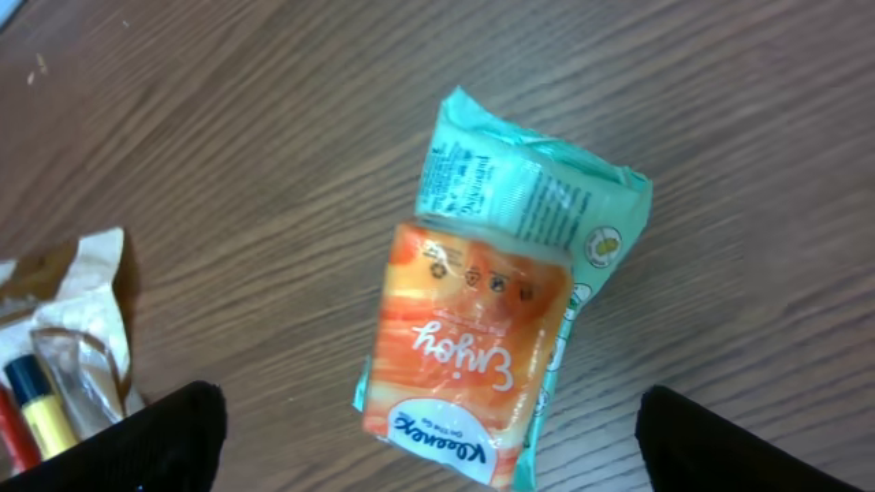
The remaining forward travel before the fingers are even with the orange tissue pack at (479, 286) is 0.04 m.
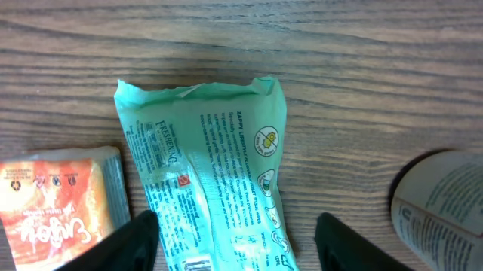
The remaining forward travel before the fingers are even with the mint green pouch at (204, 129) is 0.02 m.
